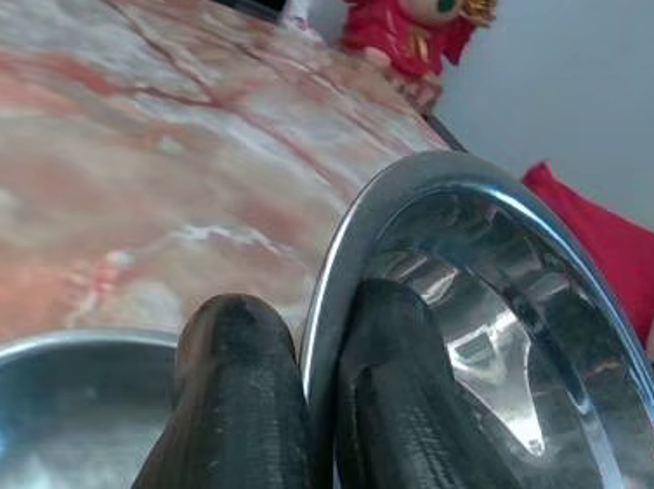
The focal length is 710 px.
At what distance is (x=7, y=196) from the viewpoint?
1.054ft

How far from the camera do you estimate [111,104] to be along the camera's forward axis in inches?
18.16

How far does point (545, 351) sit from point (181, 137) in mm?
334

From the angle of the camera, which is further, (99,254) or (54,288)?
(99,254)

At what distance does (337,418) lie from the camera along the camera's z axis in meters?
0.080

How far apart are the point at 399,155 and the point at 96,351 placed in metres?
0.493

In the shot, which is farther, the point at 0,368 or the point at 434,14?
the point at 434,14

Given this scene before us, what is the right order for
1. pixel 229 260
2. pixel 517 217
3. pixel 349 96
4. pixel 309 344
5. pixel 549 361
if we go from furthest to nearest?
pixel 349 96 → pixel 229 260 → pixel 549 361 → pixel 517 217 → pixel 309 344

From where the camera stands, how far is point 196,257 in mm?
354

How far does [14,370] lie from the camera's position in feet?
0.648

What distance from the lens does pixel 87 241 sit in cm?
32.1

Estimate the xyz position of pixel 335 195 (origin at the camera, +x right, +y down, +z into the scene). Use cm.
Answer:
(0.5, -3.5, 51.2)

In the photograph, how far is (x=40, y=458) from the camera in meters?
0.202

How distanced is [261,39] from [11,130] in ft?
1.537

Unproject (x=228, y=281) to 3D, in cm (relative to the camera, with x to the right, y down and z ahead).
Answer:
(-5.0, 1.9, 34.8)

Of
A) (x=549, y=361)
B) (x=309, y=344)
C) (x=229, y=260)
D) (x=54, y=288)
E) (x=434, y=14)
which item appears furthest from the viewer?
(x=434, y=14)

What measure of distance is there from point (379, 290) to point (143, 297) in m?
0.226

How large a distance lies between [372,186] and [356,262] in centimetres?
1.8

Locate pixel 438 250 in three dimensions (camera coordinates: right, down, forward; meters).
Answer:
(0.025, 0.002, 0.161)

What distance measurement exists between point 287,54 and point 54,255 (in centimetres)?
54.3

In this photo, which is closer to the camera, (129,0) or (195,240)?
(195,240)

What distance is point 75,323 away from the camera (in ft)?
0.887

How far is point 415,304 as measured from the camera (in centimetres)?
9.6
